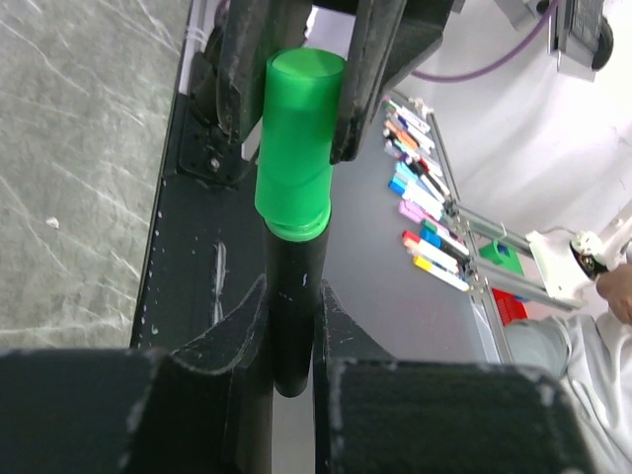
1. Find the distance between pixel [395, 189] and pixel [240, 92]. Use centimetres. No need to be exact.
60 cm
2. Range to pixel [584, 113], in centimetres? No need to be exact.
104 cm
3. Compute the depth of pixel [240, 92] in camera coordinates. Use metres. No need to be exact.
0.06 m
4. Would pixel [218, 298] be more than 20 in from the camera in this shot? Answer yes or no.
No
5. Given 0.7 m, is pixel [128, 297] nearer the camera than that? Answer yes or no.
Yes
